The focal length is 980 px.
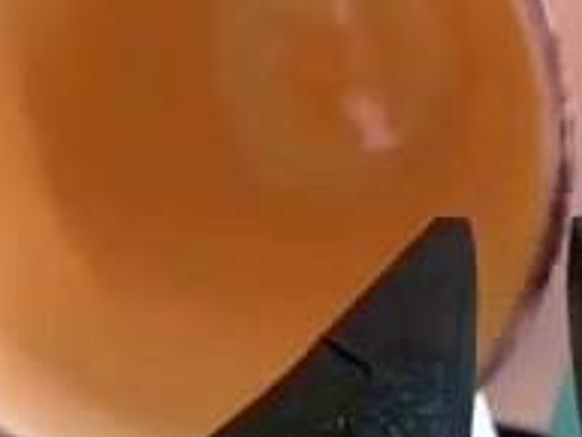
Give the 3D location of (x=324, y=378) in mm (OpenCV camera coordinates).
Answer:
(3, 11, 71)

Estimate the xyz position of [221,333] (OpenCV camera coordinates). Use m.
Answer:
(-0.009, 0.015, 0.139)

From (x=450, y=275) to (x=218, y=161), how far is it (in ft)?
0.24

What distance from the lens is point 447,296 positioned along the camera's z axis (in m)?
0.08

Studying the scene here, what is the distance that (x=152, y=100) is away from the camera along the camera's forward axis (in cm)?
15.0

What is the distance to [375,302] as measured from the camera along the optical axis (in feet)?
0.27

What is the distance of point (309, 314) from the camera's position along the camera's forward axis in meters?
0.14

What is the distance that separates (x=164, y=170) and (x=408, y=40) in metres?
0.04

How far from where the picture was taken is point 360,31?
0.488 ft

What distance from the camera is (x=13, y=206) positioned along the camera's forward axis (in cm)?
13.6

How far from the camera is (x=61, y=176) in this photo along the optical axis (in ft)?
0.47

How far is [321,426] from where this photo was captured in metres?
0.06

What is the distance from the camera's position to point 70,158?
5.64 inches

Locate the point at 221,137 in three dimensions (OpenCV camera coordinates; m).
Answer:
(-0.010, -0.013, 0.157)
